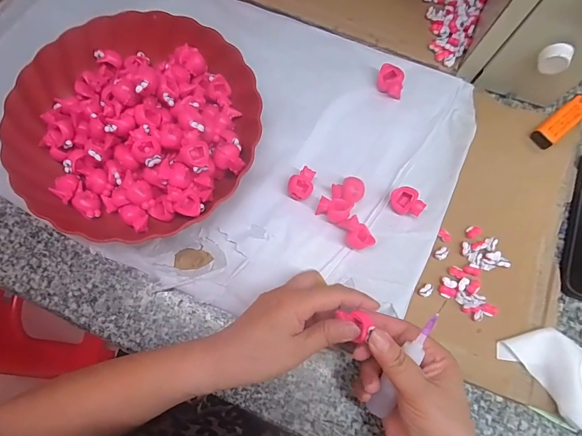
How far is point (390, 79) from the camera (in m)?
0.389
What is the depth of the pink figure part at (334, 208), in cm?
35.9
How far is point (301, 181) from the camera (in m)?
0.358
